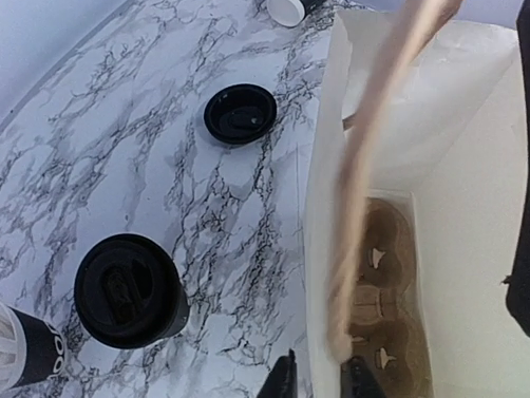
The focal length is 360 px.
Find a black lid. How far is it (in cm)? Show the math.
Pixel: (241, 114)
Edge pixels: (204, 114), (276, 114)
Apparent size = 276 - 204 = 72 px
Physical size ≈ 8.9 cm
Depth = focal length · physical size / apparent size = 360 · 8.9 / 72 = 44.5 cm
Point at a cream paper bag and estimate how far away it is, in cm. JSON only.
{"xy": [450, 154], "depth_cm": 29.6}
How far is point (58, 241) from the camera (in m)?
0.337
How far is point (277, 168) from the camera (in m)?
0.418
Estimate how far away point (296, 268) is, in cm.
36.7
